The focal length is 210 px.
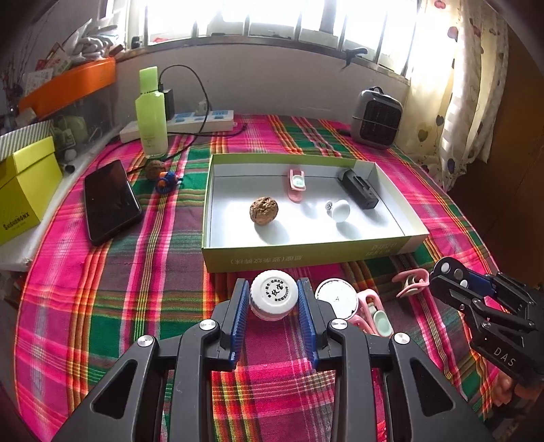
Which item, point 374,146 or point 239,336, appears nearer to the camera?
point 239,336

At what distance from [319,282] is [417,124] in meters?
0.726

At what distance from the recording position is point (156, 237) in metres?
0.192

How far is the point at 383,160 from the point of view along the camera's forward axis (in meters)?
0.387

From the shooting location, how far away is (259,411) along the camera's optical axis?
0.105 meters

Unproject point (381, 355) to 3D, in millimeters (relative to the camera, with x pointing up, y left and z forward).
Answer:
(-47, -41, 61)

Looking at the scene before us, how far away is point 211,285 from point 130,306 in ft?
0.258

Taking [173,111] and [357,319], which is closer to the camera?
[357,319]

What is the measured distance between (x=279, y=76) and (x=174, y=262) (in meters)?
0.557

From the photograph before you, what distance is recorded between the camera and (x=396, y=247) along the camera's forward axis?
197 millimetres

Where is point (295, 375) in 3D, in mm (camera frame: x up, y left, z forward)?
(-106, -17, 126)

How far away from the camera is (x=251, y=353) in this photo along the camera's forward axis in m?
0.135

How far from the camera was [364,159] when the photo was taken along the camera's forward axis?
1.215 ft

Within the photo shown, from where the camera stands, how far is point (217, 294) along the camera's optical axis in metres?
0.163

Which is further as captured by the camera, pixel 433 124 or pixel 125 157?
pixel 433 124

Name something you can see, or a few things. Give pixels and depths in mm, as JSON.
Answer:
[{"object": "white-capped jar", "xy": [274, 298], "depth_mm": 109}, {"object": "green tray", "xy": [306, 260], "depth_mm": 180}]

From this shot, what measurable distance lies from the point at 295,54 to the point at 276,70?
7.3cm

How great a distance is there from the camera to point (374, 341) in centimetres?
6.9
